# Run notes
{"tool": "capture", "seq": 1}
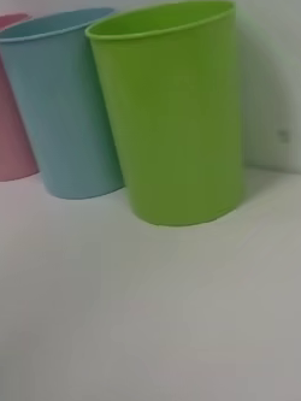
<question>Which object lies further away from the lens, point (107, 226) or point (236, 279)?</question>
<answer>point (107, 226)</answer>
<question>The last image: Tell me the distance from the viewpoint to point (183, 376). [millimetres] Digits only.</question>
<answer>374</answer>
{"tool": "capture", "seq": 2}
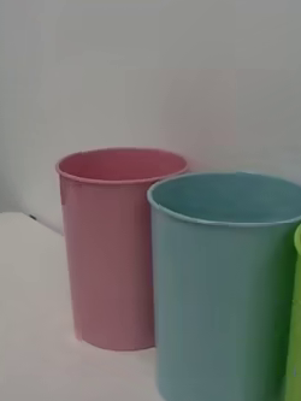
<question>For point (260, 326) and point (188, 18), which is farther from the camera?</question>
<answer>point (188, 18)</answer>
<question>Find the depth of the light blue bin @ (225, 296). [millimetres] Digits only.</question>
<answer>414</answer>
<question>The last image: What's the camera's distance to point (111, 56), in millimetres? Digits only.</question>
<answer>702</answer>
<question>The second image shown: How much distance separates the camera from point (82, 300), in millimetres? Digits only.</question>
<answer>584</answer>
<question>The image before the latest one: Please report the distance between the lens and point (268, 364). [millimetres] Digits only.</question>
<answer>372</answer>
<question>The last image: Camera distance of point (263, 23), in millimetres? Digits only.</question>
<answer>504</answer>
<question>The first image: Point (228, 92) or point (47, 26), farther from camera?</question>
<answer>point (47, 26)</answer>
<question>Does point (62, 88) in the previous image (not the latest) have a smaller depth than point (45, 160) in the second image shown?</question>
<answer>yes</answer>
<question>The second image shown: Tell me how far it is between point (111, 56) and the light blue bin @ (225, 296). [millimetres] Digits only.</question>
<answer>429</answer>
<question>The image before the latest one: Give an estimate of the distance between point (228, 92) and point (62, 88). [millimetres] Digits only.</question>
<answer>204</answer>
